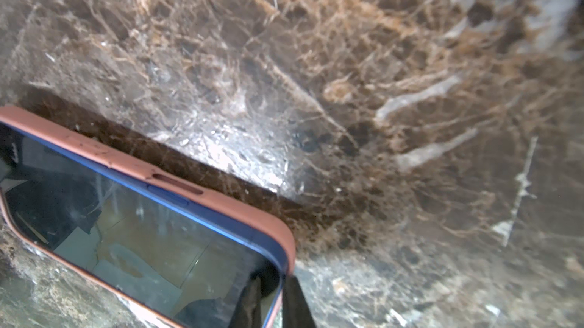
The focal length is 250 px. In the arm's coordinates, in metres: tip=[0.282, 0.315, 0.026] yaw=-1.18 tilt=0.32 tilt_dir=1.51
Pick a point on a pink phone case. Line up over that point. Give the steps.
Pink phone case: at (18, 118)
Going straight down, the gripper lands at: (269, 288)
Gap right in the image ≈ -0.112 m
Gap up in the image ≈ 0.054 m
Image right, in the arm's axes = (cos(yaw), sin(yaw)) = (cos(-1.18), sin(-1.18)) = (0.381, -0.925)
Image up, in the arm's axes = (-sin(yaw), cos(yaw)) = (0.925, 0.381)
Move = gap right × image right + gap up × image up = -0.112 × (0.381, -0.925) + 0.054 × (0.925, 0.381) = (0.007, 0.124) m
Goal = tip + move = (0.282, 0.315) + (0.007, 0.124) = (0.289, 0.439) m
Distance to move = √(0.007² + 0.124²) = 0.124 m
Already lined up (within 0.02 m)? 0.124 ≥ 0.02, so no
